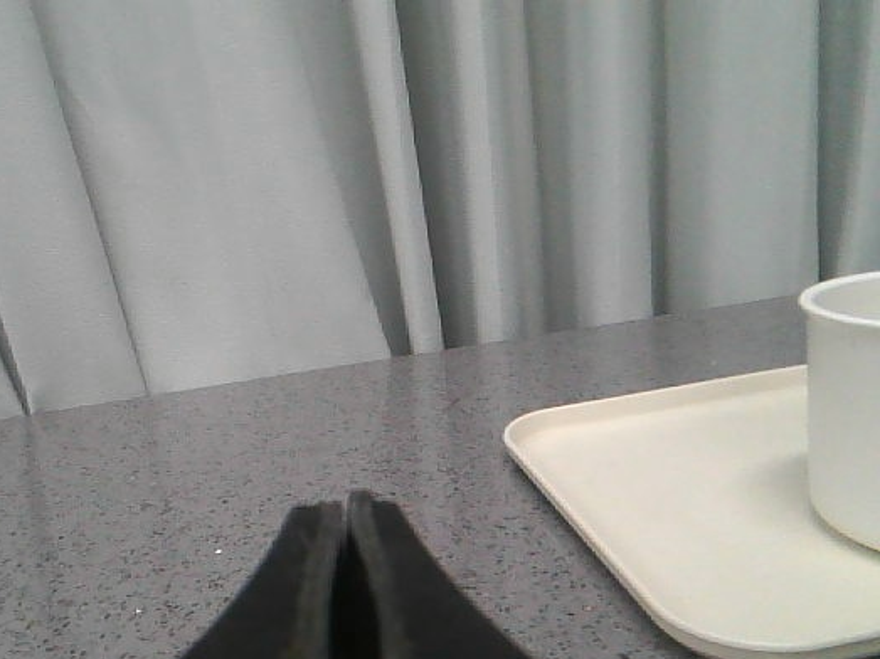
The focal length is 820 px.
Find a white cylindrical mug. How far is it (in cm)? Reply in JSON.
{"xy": [855, 483], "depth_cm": 29.1}
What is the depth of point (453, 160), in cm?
64.0
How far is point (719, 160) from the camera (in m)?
0.653
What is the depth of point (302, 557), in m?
0.099
